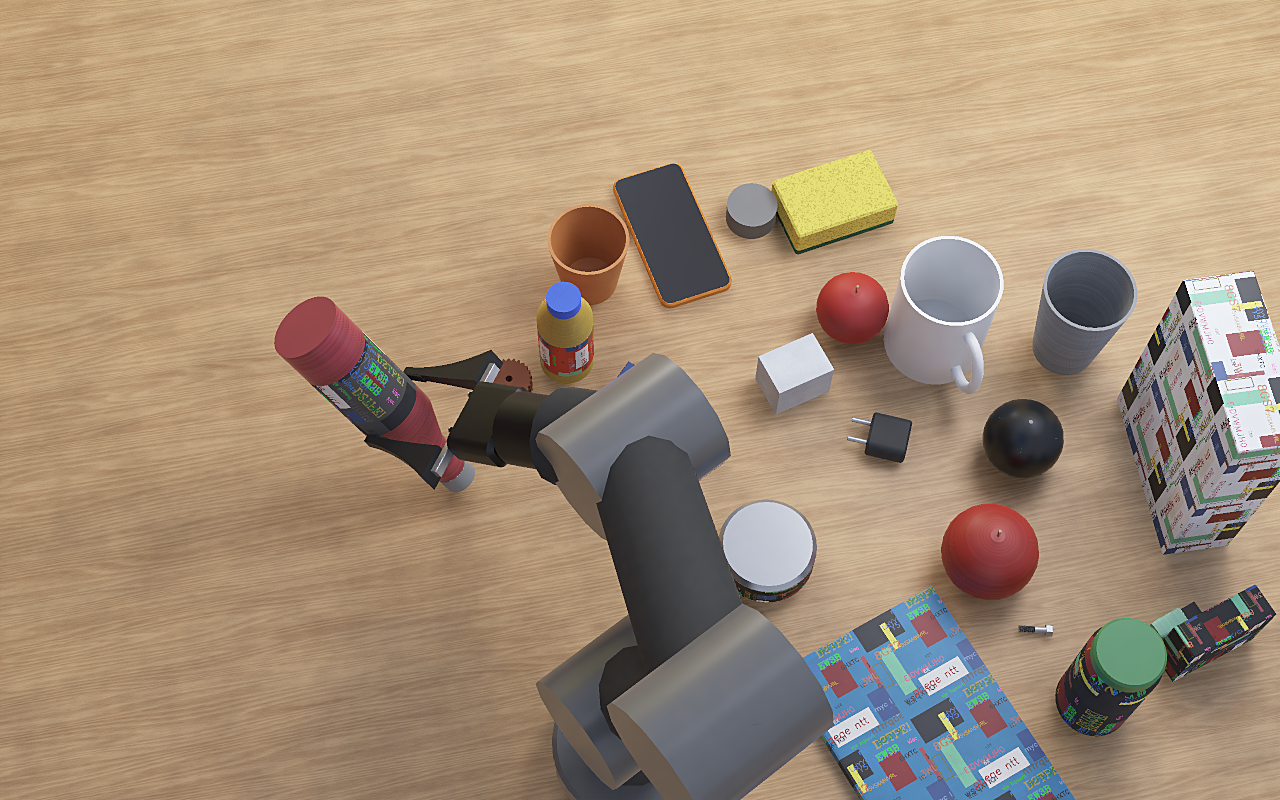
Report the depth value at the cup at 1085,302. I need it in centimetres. 169
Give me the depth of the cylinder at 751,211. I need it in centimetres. 175
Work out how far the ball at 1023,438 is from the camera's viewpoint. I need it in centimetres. 160
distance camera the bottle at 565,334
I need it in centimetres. 161
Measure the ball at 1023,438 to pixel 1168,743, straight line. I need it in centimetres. 28
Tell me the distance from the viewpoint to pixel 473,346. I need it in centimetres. 171
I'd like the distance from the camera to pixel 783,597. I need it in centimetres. 159
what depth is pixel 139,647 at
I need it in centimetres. 158
